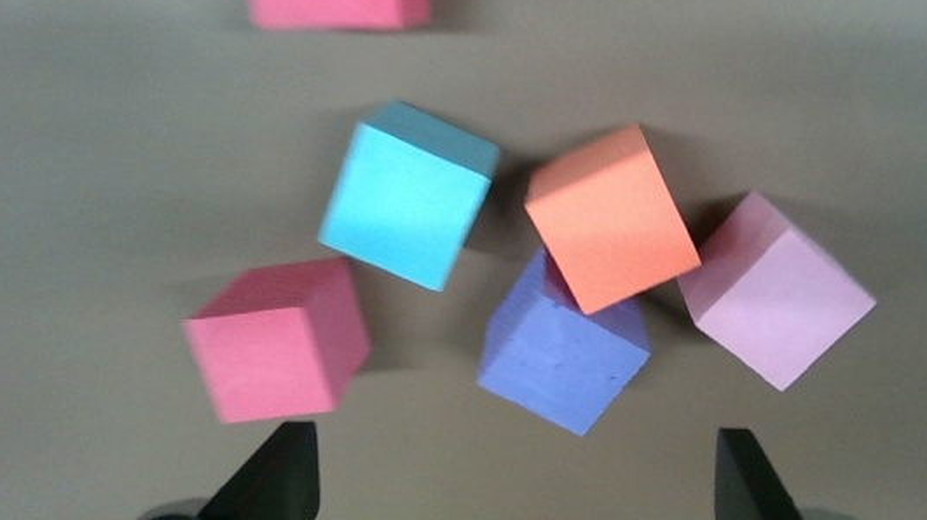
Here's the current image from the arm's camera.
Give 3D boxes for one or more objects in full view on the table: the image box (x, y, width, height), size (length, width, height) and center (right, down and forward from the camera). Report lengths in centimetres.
cyan cube: [318, 101, 181, 189], [6.3, 6.1, 5.9], [-2.1, -3.6, 33.0] cm

